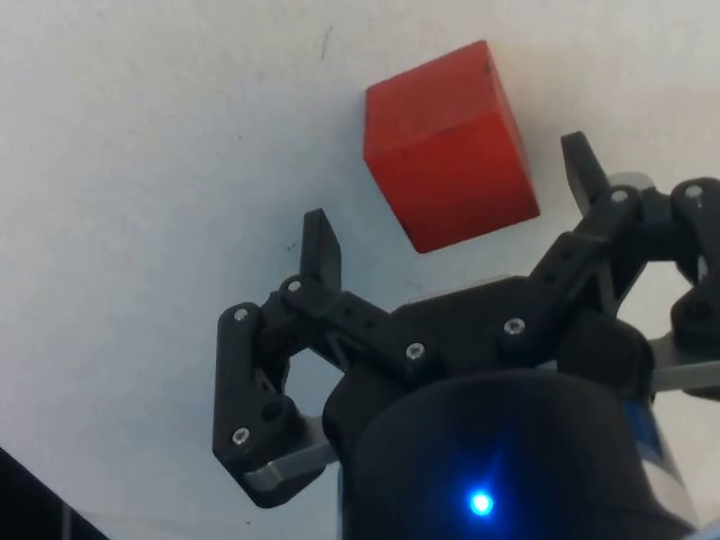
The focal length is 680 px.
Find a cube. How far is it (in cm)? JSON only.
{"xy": [449, 147], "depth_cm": 22.9}
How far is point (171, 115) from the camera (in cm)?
28.2
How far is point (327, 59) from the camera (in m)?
0.26
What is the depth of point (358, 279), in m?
0.34
